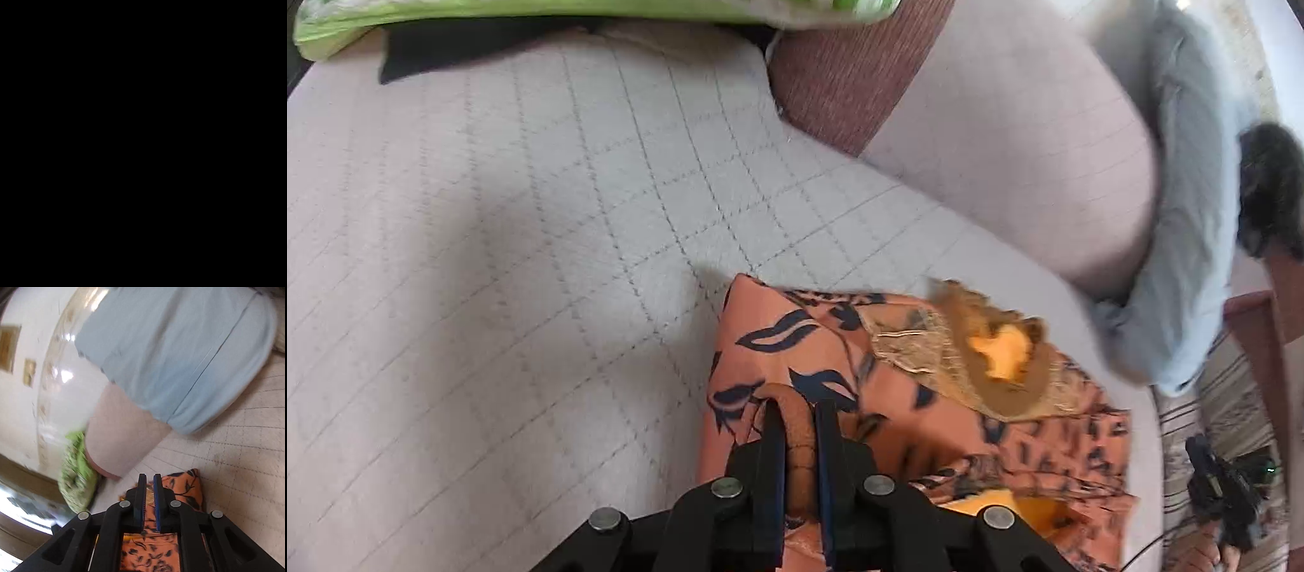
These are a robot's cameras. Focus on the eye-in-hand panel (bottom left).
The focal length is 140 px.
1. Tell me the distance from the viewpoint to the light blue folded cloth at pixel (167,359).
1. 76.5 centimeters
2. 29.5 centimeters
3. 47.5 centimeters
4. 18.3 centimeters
4. 18.3 centimeters
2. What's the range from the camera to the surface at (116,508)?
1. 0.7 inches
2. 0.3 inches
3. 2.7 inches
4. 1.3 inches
3. 2.7 inches
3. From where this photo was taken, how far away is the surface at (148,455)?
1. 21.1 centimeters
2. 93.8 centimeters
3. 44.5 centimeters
3. 44.5 centimeters
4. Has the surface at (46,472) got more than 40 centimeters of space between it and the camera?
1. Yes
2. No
1. Yes
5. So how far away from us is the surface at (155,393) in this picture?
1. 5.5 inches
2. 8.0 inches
2. 8.0 inches
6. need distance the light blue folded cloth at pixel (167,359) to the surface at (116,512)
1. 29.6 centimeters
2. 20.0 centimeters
2. 20.0 centimeters
